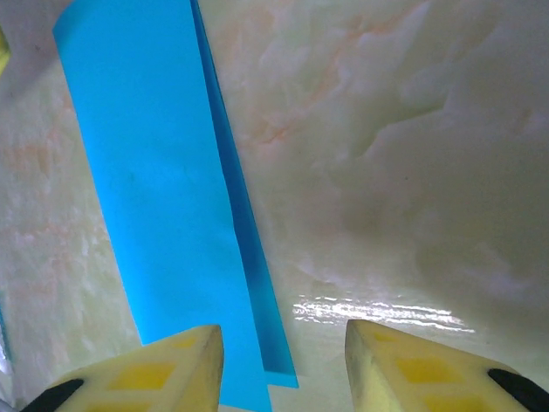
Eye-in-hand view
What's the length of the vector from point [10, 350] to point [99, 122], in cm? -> 31.3
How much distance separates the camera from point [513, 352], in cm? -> 9.6
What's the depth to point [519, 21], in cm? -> 8.2
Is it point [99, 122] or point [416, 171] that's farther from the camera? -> point [99, 122]
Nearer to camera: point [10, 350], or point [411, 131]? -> point [411, 131]
